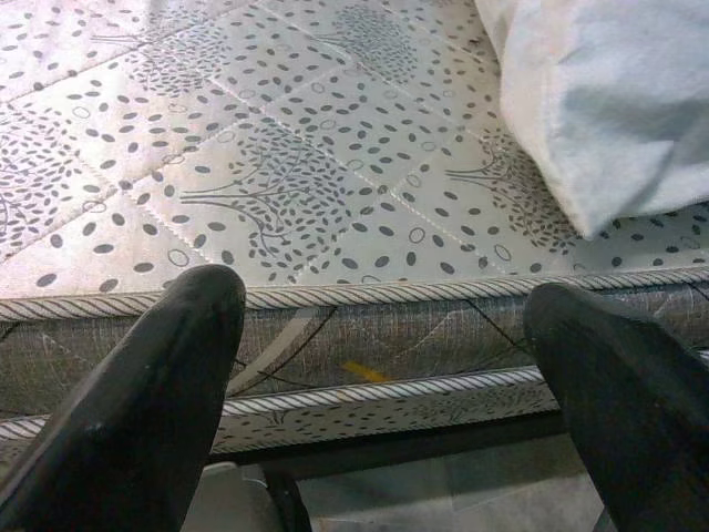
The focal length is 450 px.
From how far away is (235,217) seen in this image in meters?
0.244

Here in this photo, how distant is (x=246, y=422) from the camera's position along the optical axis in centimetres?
30.1

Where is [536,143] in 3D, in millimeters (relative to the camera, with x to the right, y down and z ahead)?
(92, -64, 234)

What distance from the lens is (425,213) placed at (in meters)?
0.265

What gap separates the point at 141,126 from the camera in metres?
0.273

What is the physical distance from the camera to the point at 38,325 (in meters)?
0.203

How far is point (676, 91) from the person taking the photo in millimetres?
208

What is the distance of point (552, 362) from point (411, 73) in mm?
315

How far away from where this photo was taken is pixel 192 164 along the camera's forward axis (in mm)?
261

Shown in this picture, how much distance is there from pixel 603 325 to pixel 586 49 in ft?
0.611

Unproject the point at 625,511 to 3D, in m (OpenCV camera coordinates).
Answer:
(0.041, 0.038, 0.070)

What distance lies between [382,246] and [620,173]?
126mm

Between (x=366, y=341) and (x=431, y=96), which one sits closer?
(x=366, y=341)

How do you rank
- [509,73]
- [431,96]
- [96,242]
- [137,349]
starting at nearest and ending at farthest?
[137,349] < [96,242] < [509,73] < [431,96]

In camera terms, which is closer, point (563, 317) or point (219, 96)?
point (563, 317)

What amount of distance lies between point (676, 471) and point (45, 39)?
40.4 centimetres

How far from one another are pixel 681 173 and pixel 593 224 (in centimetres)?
4.6

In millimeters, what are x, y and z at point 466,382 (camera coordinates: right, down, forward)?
(65, 70, 274)

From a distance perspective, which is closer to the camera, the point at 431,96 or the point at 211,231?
the point at 211,231

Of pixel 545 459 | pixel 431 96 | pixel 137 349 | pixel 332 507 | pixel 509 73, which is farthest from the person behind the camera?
pixel 545 459

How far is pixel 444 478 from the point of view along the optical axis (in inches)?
23.60

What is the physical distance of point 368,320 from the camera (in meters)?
0.232
